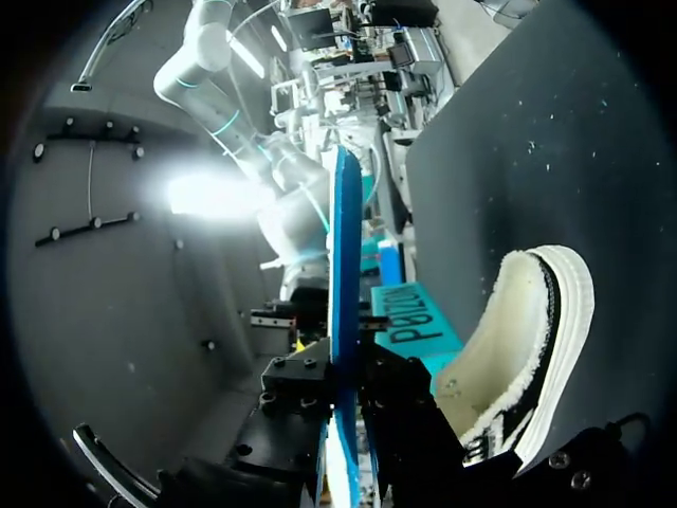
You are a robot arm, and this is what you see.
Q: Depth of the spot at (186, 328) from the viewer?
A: 208.6 centimeters or so.
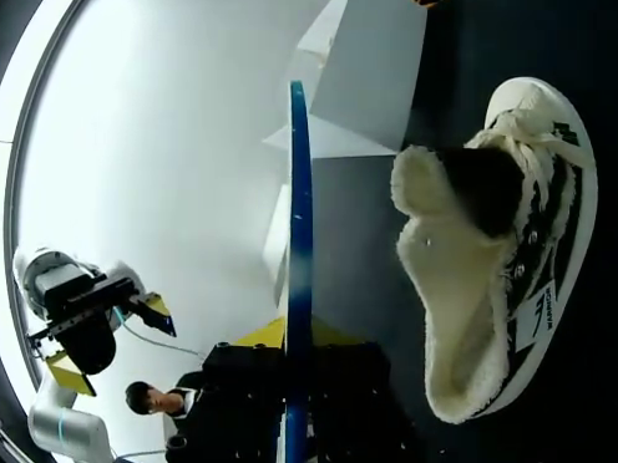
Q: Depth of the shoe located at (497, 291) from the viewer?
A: 9.1 centimeters or so.
